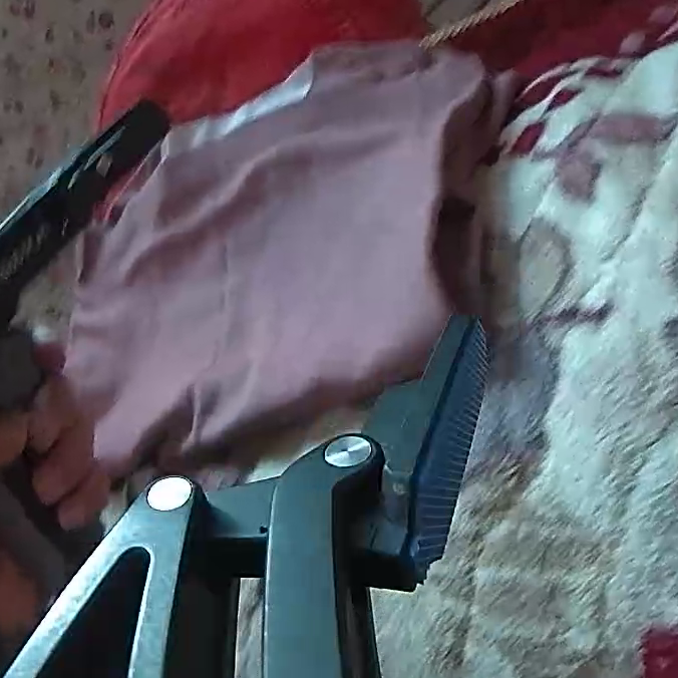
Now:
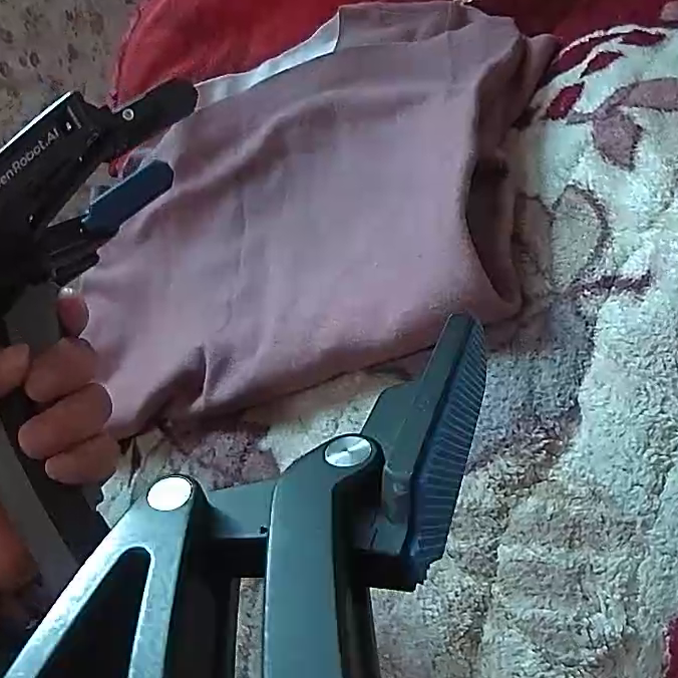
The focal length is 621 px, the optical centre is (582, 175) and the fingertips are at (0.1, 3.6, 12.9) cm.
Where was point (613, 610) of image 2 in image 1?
[585, 626]
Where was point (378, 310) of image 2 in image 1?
[358, 345]
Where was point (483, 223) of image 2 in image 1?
[452, 260]
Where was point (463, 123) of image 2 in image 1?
[432, 162]
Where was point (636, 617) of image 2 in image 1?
[608, 632]
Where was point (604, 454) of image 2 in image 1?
[570, 478]
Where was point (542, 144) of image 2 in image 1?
[507, 181]
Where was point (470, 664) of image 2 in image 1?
out of view
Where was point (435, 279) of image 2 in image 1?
[409, 315]
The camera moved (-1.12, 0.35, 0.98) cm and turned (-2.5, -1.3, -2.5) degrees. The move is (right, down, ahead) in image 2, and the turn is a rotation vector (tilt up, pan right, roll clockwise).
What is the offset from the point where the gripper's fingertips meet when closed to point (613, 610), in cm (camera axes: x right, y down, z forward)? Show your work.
Same point in image 1: (585, 626)
Lens distortion: too large to triangulate
Estimated depth: about 16.1 cm
Right of the camera: about 1.0 cm
Down from the camera: about 13.8 cm
Offset = (right, down, depth) - fingertips = (1.0, 13.8, 16.1) - (0.1, 3.6, 12.9) = (0.9, 10.2, 3.2) cm
Between the fingers? no
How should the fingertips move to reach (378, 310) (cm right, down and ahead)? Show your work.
Same point in image 1: (358, 345)
Lens distortion: too large to triangulate
Estimated depth: about 25.5 cm
Right of the camera: about -8.9 cm
Down from the camera: about 5.9 cm
Offset = (right, down, depth) - fingertips = (-8.9, 5.9, 25.5) - (0.1, 3.6, 12.9) = (-9.0, 2.3, 12.6) cm
Between the fingers? no
